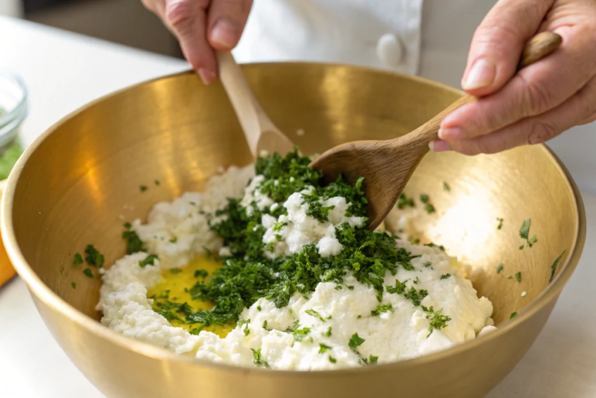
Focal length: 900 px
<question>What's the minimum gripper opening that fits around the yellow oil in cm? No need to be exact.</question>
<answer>5 centimetres</answer>
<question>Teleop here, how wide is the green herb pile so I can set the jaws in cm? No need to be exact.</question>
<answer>10 centimetres</answer>
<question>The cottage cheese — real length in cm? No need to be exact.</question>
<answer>20 centimetres</answer>
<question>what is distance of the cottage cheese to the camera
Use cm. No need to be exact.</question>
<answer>47 centimetres</answer>
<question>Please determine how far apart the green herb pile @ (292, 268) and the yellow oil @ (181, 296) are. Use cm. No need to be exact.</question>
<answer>8 centimetres</answer>
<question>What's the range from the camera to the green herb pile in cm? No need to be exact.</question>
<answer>50 centimetres</answer>
